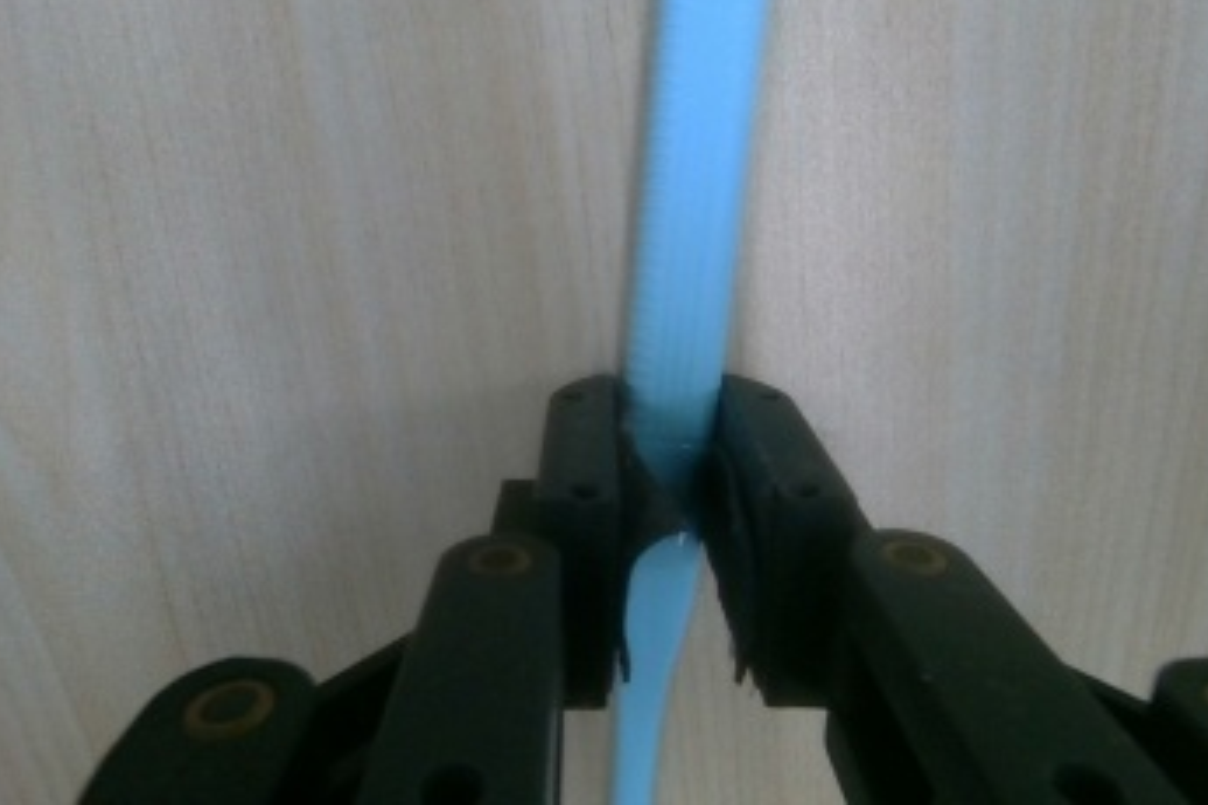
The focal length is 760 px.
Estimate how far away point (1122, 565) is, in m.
0.122
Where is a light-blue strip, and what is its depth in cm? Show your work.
Location: (695, 194)
Edge pixels: (626, 377), (720, 388)
Size in pixels = √((720 - 626)² + (388 - 377)²) = 95 px
Physical size ≈ 1.1 cm
Depth = focal length · physical size / size in pixels = 760 · 1.1 / 95 = 8.8 cm
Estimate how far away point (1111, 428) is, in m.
0.114
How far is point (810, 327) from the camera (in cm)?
10.9
